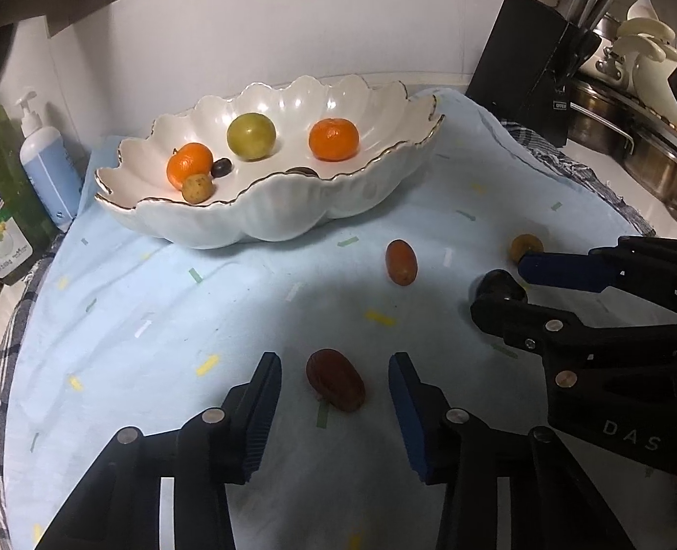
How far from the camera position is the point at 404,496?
93 millimetres

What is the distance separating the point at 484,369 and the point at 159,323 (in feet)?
0.60

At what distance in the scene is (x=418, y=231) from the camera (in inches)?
7.78

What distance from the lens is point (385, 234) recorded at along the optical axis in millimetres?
197

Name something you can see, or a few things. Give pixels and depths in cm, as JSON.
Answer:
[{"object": "dark red date", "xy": [336, 380], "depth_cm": 12.3}, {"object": "orange-red date", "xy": [399, 261], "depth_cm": 16.7}, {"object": "tan round fruit", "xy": [525, 246], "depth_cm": 16.6}, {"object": "plum", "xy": [502, 285], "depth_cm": 13.9}, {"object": "white scalloped bowl", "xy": [283, 205], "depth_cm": 13.4}, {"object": "black knife block", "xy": [533, 68], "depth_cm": 26.2}]

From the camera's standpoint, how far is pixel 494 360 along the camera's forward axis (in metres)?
0.13

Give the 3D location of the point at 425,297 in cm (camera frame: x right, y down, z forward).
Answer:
(4.8, 1.2, 16.1)

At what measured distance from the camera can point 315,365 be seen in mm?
128

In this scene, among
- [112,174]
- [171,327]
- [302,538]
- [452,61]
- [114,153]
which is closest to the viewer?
[302,538]

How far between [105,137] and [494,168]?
0.45 m

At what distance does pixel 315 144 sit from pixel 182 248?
5.66 inches

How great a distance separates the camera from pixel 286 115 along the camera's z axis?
31.3 cm

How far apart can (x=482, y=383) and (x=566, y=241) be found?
0.479 feet

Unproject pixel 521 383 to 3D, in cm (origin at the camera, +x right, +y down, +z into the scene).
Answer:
(9.0, 5.2, 12.1)

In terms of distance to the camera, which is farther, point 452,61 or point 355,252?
point 452,61

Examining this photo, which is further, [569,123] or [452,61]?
[452,61]

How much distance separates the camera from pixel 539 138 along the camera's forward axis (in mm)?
310

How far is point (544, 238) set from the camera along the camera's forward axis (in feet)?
0.61
